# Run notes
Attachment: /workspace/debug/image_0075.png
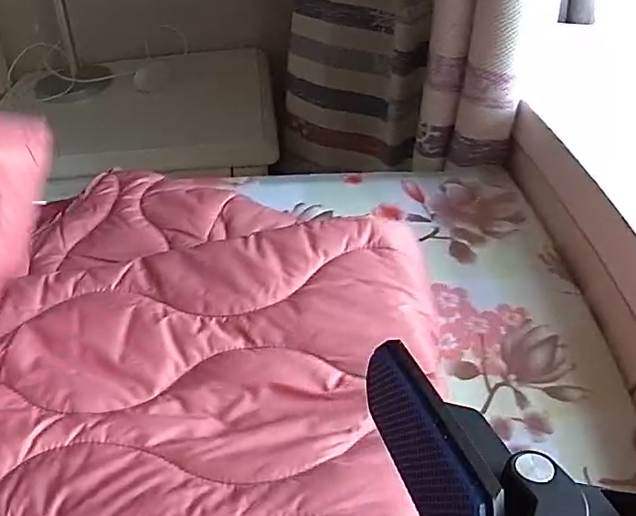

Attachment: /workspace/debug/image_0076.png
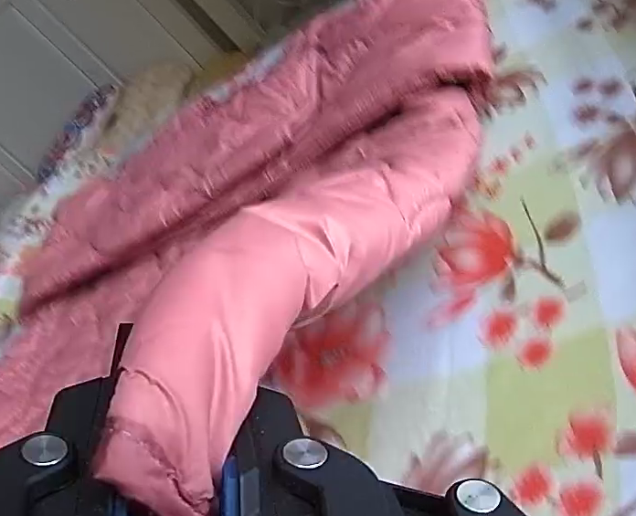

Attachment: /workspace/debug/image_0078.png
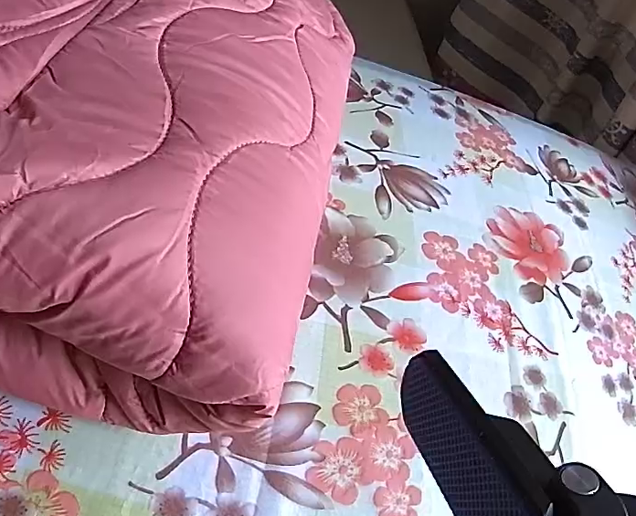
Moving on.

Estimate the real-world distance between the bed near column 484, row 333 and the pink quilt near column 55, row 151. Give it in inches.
10.8 inches.
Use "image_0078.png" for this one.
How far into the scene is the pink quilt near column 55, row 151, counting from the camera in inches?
6.5 inches.
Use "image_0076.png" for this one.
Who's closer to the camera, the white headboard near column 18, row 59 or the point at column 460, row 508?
The point at column 460, row 508.
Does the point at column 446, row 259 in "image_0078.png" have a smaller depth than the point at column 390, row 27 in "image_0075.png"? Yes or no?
Yes.
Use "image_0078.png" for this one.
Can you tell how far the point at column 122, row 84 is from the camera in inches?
8.0 inches.
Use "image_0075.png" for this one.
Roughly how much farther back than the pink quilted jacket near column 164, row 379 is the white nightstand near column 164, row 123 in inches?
23.4 inches.
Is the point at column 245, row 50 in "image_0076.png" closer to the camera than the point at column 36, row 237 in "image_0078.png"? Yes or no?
No.
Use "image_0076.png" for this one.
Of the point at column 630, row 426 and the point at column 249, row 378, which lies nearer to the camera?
The point at column 249, row 378.
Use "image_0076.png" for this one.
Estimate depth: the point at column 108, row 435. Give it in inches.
3.2 inches.
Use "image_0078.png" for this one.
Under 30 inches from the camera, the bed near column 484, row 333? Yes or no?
Yes.
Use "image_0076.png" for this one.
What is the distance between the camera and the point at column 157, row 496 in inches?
3.2 inches.
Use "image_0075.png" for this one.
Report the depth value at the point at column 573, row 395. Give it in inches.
11.9 inches.
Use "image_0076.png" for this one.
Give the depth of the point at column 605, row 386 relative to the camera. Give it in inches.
7.8 inches.
